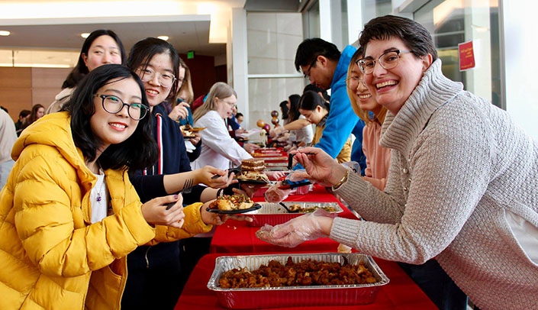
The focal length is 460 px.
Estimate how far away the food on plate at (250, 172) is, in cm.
216.4
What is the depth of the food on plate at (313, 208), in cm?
216.1
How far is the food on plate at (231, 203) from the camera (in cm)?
158.5
